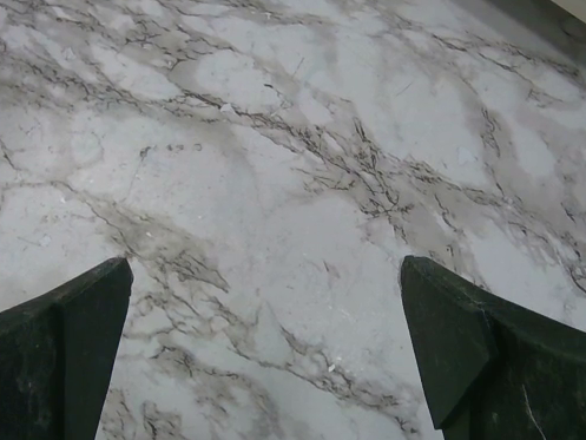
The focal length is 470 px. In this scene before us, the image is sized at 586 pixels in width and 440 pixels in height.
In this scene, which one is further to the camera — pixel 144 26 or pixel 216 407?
pixel 144 26

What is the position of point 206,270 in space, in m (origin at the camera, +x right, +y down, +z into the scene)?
(-0.054, 0.032, 0.294)

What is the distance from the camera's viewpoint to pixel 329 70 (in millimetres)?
352

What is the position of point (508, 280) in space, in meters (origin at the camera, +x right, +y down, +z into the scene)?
(0.146, 0.041, 0.315)

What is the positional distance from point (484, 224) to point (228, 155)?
0.185 m

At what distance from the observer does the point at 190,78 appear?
0.336 metres

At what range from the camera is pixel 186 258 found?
11.59 inches

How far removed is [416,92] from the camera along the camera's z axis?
35.4cm

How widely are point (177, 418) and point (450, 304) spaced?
0.211 m

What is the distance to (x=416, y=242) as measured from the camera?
0.316 m

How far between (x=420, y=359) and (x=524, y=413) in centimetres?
5.6

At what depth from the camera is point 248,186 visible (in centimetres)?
31.4

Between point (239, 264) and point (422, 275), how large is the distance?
0.184 m

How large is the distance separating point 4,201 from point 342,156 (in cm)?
22.6

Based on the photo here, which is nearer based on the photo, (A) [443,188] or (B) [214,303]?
(B) [214,303]

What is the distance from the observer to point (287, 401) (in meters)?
0.275

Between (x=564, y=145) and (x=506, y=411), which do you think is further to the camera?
(x=564, y=145)

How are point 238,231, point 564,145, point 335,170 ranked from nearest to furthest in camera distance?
point 238,231
point 335,170
point 564,145

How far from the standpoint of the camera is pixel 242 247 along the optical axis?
0.301 metres

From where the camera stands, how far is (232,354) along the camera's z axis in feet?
0.918

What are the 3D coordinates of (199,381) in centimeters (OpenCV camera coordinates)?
(-5.5, 9.5, 27.3)

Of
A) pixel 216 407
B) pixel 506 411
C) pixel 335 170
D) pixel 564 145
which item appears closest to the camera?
pixel 506 411

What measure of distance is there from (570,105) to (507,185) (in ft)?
0.318
